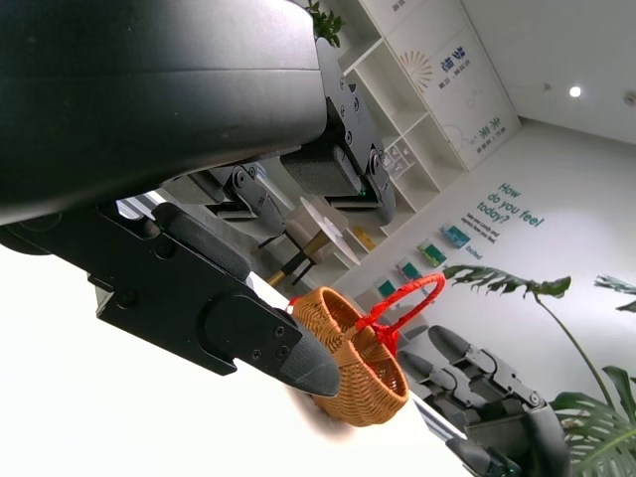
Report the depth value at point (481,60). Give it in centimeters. ~373.6 centimeters
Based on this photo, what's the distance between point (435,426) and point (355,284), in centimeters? ~346.5 centimeters
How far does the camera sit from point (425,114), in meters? ~3.954 meters
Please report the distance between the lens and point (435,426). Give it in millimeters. ~864 millimeters
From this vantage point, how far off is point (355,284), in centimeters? ~432.7 centimeters
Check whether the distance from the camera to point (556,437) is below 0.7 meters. yes
